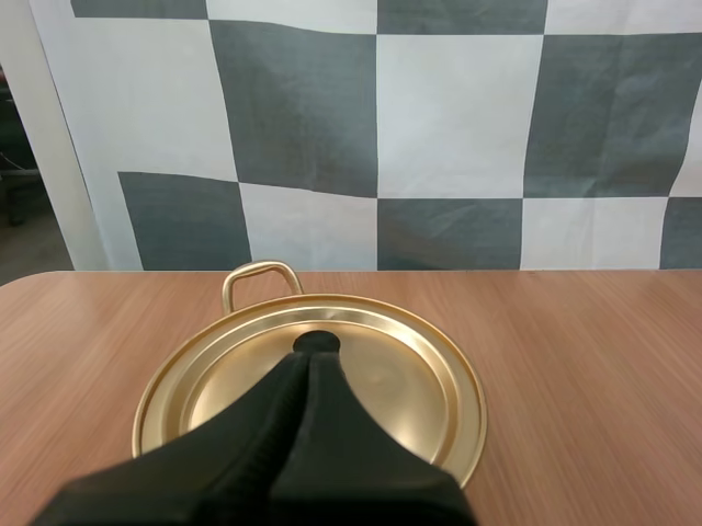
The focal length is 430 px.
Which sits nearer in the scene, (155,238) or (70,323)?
(70,323)

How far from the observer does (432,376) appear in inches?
9.43

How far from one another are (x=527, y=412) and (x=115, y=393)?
294mm

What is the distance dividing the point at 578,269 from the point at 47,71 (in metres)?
0.609

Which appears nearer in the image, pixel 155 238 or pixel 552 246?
pixel 552 246

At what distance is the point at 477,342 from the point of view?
0.359 meters

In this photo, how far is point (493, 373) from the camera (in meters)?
0.327

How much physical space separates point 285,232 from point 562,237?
0.306 metres

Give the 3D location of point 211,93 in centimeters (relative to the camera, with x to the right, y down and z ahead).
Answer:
(-14.7, -16.9, 42.4)

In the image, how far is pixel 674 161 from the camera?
0.434m

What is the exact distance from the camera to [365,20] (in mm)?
398

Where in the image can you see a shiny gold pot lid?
(384, 384)

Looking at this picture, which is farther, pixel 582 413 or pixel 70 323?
pixel 70 323

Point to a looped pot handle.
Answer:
(261, 279)

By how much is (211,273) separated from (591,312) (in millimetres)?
383

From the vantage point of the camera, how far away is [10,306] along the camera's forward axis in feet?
1.335

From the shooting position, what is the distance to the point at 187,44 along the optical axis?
404 mm

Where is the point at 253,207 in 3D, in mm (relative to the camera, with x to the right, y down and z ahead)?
(-118, -61, 481)

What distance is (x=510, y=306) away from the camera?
406mm
